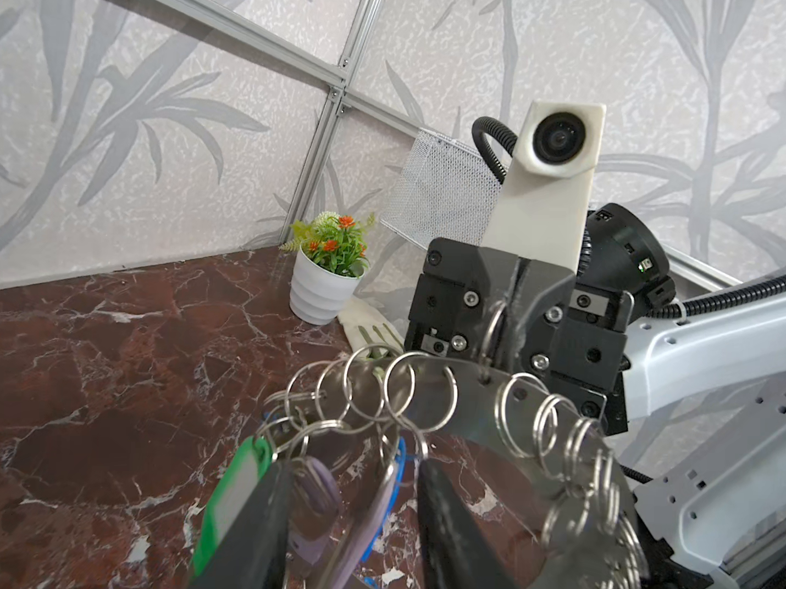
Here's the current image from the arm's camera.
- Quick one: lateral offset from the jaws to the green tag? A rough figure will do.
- Left by 3 centimetres.
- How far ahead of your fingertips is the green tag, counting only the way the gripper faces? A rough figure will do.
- ~2 centimetres.
